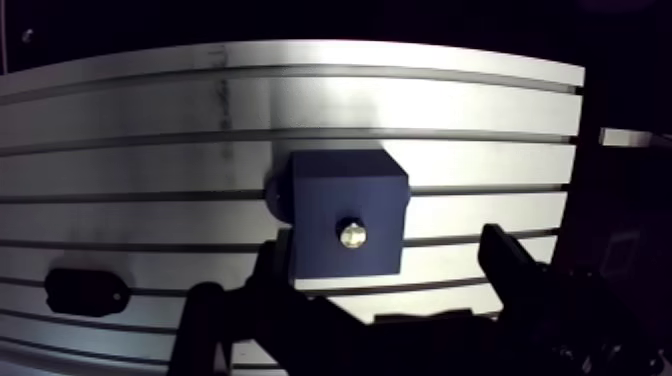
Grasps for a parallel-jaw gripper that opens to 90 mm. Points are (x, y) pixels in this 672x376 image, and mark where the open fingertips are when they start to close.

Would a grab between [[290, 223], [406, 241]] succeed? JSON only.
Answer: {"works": true}

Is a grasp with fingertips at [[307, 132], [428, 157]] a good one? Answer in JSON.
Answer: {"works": false, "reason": "slips"}

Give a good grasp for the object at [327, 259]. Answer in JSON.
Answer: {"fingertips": [[287, 228], [408, 228]]}

